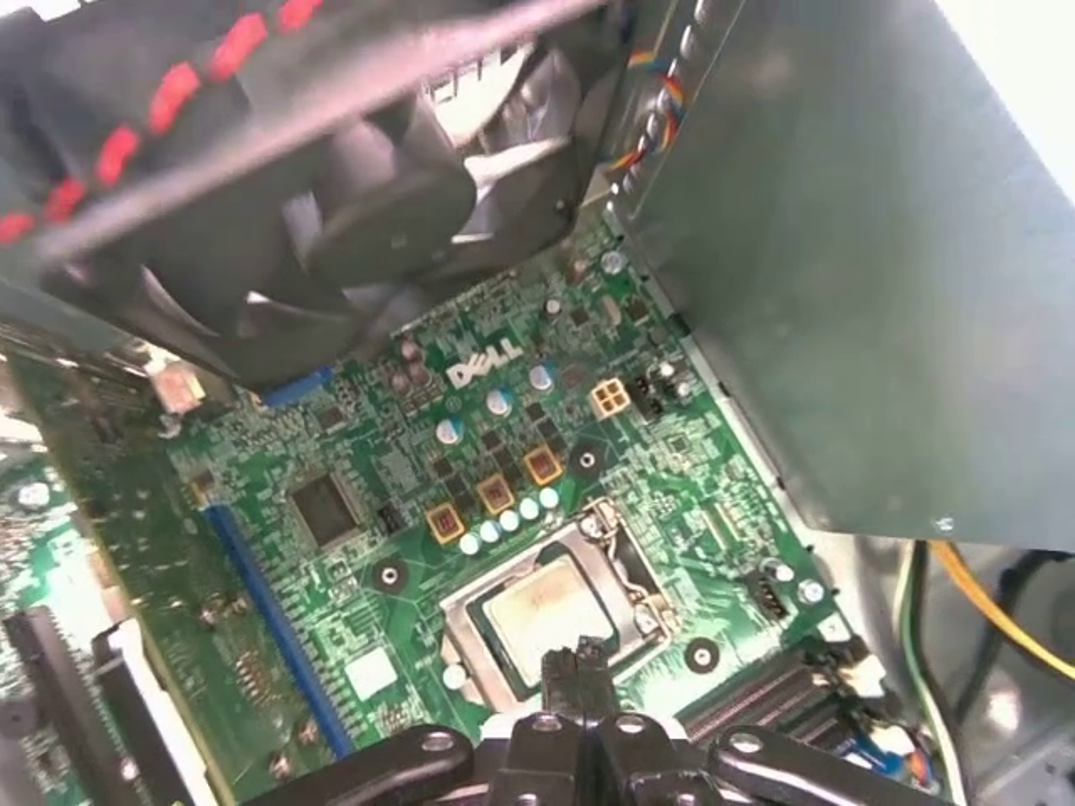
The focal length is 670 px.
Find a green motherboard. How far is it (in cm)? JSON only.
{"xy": [521, 482], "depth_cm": 22.5}
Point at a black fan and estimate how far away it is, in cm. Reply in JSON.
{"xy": [286, 267], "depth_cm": 13.5}
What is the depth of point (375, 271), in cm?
14.0
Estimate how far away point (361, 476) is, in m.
0.221
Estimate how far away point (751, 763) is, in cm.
9.5
